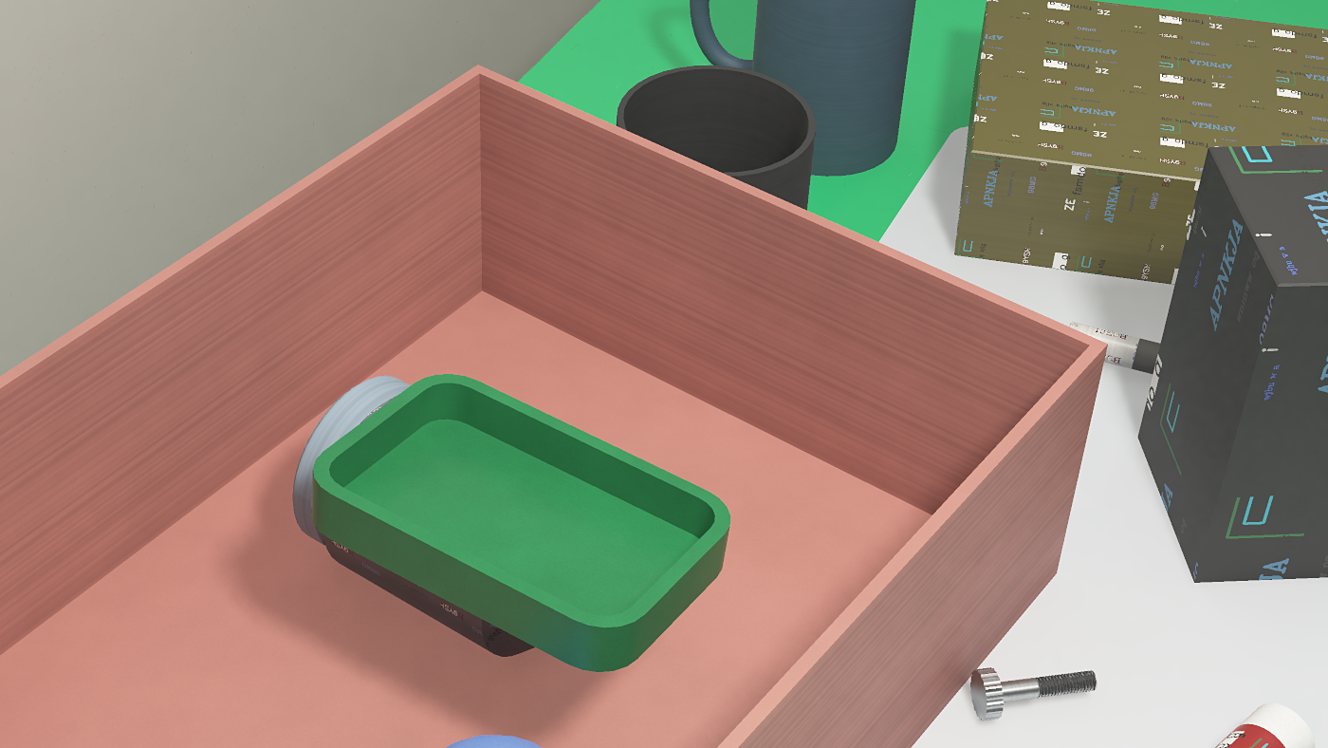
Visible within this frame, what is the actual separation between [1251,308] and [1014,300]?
21.7 centimetres

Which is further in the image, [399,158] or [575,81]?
[575,81]

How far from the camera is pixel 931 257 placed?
3.457ft

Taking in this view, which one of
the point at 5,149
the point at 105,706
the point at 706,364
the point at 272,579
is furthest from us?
the point at 5,149

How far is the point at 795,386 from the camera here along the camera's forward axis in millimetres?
922

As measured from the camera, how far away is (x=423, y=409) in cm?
81.4

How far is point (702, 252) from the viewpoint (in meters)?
0.914

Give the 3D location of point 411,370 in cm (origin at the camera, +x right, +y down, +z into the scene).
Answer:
(-11.1, -0.1, 96.9)

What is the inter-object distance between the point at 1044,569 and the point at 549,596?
240 mm

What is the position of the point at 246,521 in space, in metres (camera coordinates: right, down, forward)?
(-0.169, 0.060, 0.893)

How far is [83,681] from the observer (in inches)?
32.46

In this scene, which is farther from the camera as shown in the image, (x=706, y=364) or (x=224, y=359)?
(x=706, y=364)

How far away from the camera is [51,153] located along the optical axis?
1176 mm

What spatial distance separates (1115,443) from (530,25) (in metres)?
0.836

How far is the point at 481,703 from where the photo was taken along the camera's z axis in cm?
82.4

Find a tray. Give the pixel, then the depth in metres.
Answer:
(522,520), 0.782 metres

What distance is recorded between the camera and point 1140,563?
90.1 cm

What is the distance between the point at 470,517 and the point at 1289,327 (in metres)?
0.306
